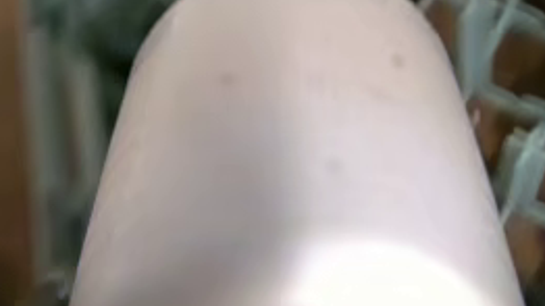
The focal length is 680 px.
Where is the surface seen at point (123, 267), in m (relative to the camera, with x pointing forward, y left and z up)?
(0.083, 0.018, -0.013)

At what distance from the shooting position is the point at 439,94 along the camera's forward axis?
4.18 inches

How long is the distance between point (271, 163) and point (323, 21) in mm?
31

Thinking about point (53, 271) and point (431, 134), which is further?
point (53, 271)

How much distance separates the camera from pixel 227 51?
3.98 inches

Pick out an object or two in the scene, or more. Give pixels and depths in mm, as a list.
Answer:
- pink cup (292, 200): 81 mm

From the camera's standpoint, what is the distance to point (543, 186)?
0.949ft

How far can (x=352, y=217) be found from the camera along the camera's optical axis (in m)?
0.080

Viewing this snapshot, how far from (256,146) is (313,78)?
0.015m

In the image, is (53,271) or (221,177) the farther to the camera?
(53,271)

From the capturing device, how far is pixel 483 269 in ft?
0.279

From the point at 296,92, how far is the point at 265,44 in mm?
11

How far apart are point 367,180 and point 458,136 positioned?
0.026m

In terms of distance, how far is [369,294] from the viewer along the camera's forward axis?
7.6cm

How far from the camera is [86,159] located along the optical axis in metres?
0.269

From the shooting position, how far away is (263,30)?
10.3cm

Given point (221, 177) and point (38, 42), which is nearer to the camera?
point (221, 177)

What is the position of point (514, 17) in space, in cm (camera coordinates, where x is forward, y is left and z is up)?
(30.1, -11.0, 6.1)
